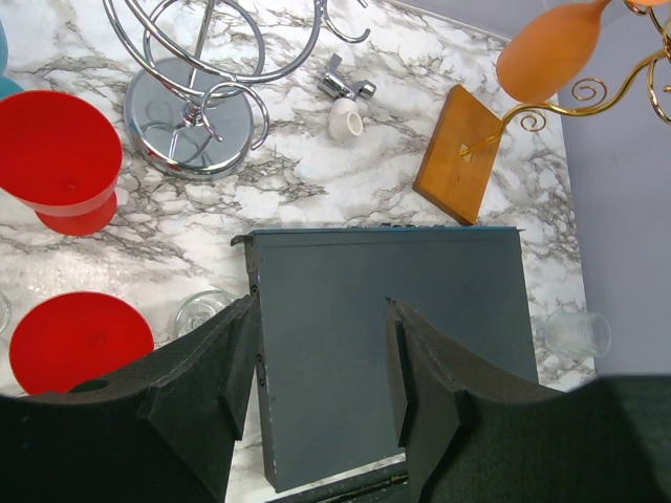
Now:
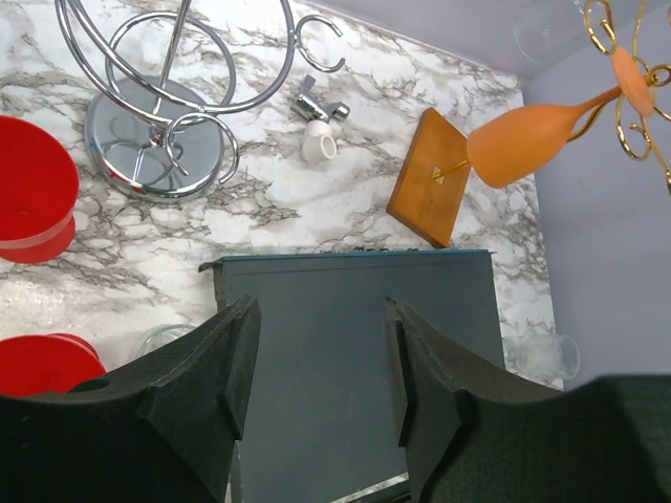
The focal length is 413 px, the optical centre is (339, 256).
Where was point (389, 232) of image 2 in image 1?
[416, 209]
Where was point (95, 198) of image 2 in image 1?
[135, 175]
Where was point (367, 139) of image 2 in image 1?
[393, 117]
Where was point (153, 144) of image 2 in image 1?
[187, 123]
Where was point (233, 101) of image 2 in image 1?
[261, 80]
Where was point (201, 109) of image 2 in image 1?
[234, 78]
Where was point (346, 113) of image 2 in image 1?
[372, 91]
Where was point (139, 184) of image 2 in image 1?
[175, 162]
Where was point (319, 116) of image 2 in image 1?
[345, 94]
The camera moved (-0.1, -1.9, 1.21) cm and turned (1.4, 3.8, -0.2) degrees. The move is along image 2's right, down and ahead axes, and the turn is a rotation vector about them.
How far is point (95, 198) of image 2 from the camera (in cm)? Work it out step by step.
In image 1: (135, 175)
Lens distortion: small
With the camera's turn undone = (135, 175) rotated by (-1.4, -3.8, 0.2) degrees = (101, 182)
Shift in y = 182 - 198 = -16 px
Pixels from centre = 182 - 256 = -74 px
Depth = (focal length * move down - pixels from centre * move ahead) / shift = (413 * (-1.9) - (-74) * 1.21) / (-16) = (-784.7 - (-89.54)) / (-16) = -695.16 / (-16) = 43.4 cm
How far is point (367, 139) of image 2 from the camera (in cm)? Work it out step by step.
In image 1: (393, 117)
Lens distortion: small
With the camera's turn undone = (393, 117) rotated by (-1.4, -3.8, 0.2) degrees = (365, 129)
Shift in y = 129 - 139 = -10 px
Pixels from centre = 129 - 256 = -127 px
Depth = (focal length * move down - pixels from centre * move ahead) / shift = (413 * (-1.9) - (-127) * 1.21) / (-10) = (-784.7 - (-153.67)) / (-10) = -631.03 / (-10) = 63.1 cm
